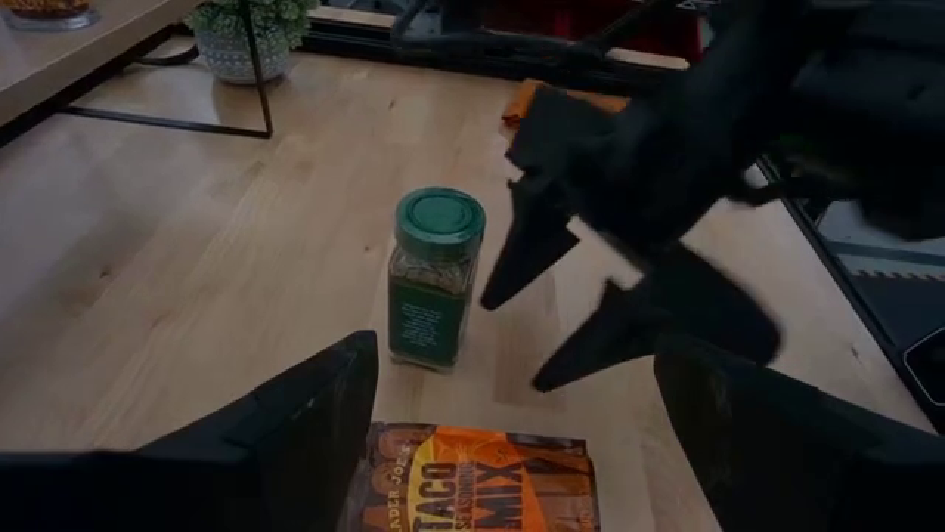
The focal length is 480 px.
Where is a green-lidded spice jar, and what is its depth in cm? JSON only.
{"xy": [440, 216], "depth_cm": 22.7}
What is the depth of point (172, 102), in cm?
48.4
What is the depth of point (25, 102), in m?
0.209
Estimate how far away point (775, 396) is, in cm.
7.3
